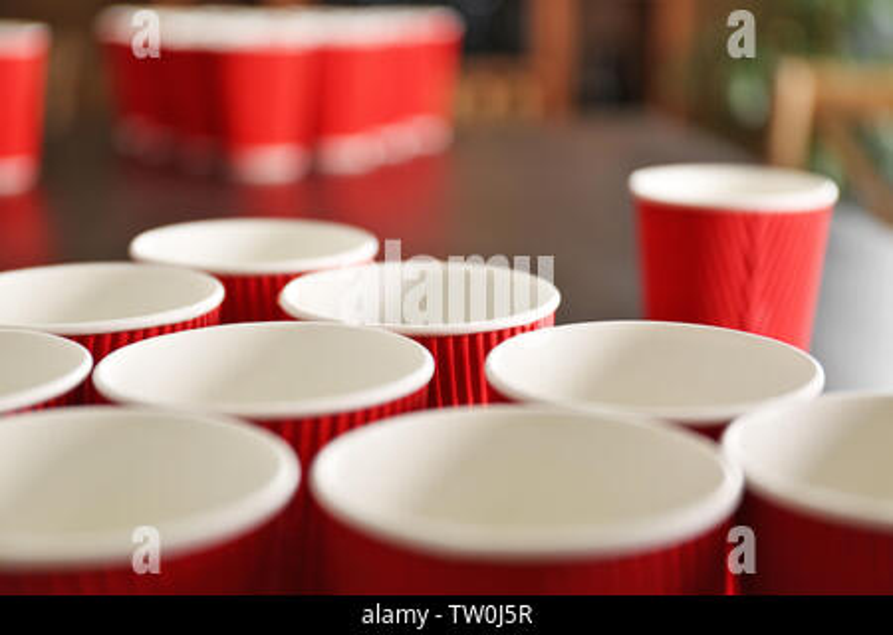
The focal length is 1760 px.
[request] How much length does the cup rim located at x=538, y=540 have? Round it.
[reply] 8 centimetres
